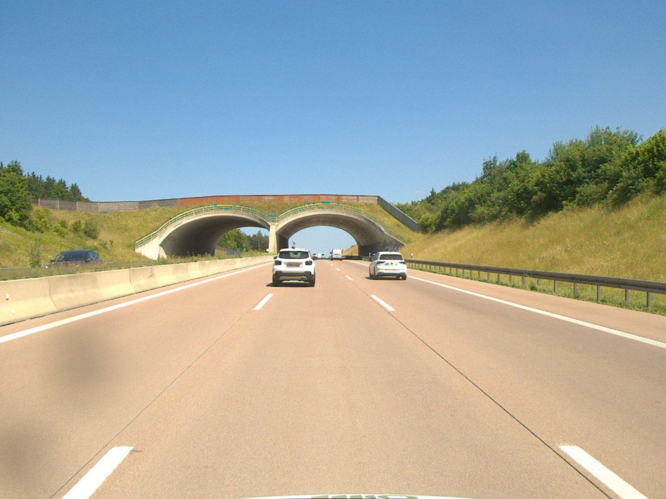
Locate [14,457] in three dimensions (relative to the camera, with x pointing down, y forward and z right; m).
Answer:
(1.45, 4.92, -2.33)

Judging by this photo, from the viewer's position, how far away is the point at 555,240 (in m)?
42.6

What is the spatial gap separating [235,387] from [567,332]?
7.50 meters

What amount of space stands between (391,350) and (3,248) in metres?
65.7

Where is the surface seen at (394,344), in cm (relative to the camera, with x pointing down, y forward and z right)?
(145, 1074, 98)

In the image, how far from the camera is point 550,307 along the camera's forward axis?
1821cm

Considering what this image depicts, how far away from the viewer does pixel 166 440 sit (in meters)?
5.27

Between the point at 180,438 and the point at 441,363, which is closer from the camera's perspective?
the point at 180,438

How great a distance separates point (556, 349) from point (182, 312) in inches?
347

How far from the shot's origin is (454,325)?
44.5 ft

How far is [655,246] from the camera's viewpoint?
95.7 ft

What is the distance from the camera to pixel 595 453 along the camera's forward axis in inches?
200

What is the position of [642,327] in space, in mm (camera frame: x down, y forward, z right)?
(1499, 13585, 6221)

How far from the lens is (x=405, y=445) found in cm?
521

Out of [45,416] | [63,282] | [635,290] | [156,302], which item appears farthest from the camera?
[635,290]

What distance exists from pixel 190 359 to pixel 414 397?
11.9ft

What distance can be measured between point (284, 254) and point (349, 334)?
46.2 ft

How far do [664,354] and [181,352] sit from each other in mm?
7140

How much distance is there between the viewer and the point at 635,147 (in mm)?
45355

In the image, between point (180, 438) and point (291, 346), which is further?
point (291, 346)

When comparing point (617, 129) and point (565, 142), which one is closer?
point (617, 129)

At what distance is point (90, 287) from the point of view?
18.7 m

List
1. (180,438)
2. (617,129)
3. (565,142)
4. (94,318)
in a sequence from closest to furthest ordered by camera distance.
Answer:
(180,438)
(94,318)
(617,129)
(565,142)
